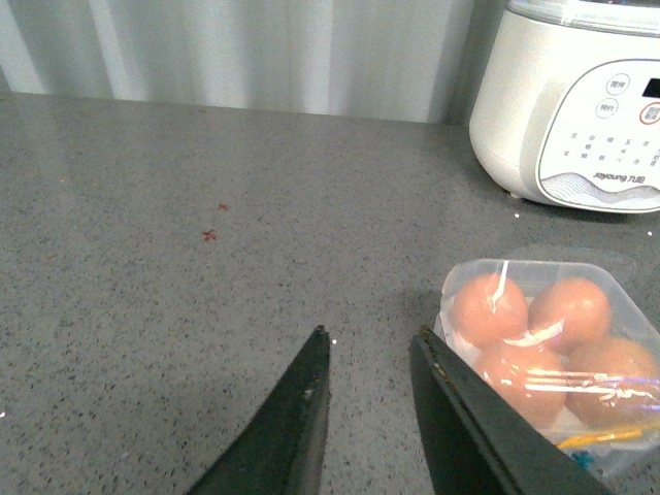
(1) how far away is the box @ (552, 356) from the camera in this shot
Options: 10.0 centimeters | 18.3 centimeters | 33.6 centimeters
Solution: 18.3 centimeters
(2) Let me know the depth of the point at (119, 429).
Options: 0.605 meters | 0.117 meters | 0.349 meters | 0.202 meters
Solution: 0.202 meters
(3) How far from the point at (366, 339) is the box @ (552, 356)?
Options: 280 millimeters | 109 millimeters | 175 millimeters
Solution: 109 millimeters
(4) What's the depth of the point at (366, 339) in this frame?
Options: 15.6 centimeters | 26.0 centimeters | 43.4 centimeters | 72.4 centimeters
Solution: 26.0 centimeters
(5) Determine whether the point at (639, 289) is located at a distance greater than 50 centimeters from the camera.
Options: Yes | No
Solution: No
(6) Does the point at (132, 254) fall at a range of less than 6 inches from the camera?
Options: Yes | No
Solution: No
